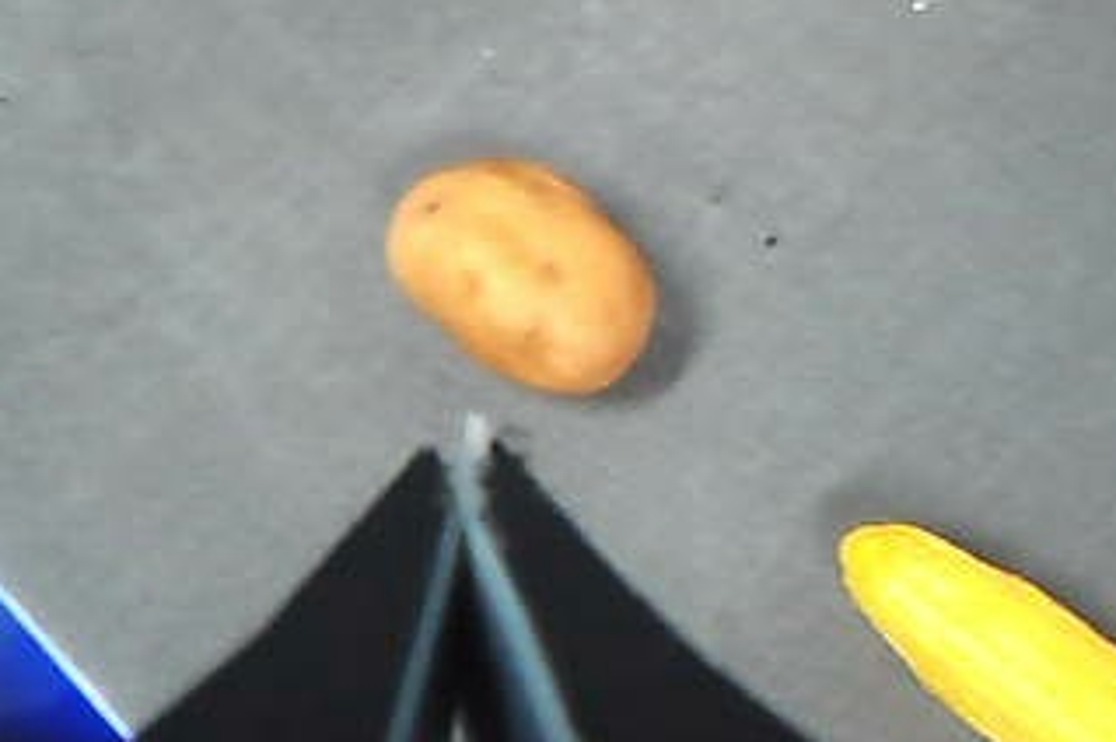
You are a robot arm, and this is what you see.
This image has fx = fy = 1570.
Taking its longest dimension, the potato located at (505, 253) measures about 3 inches.
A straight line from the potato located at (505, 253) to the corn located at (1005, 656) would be 7 inches long.
